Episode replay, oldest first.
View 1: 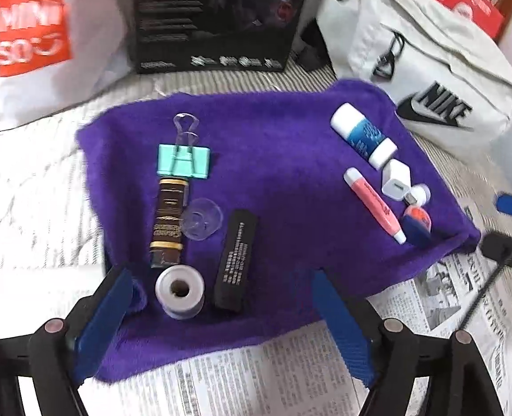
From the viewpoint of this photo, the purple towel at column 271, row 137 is 27.5 cm away.
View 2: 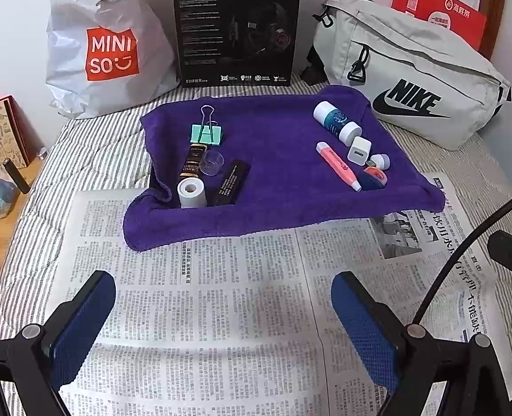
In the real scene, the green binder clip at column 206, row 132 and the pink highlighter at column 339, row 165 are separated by 18.5 cm, point to point.
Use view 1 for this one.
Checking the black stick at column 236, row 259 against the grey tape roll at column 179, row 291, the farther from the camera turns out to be the black stick.
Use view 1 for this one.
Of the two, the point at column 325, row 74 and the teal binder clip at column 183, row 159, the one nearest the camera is the teal binder clip at column 183, row 159.
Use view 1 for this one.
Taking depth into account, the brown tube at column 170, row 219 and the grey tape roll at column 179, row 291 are 5.8 cm apart.
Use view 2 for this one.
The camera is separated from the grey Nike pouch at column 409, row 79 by 36.5 cm.
